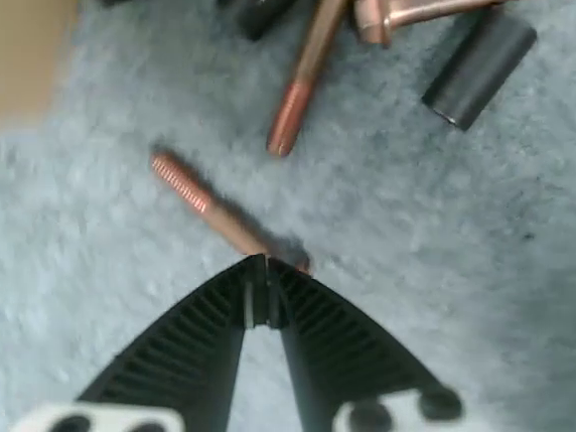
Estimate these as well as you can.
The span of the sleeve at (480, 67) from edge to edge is 1.7 centimetres.
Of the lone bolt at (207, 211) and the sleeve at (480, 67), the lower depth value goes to the sleeve.
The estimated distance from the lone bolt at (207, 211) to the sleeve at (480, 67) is 10.3 centimetres.
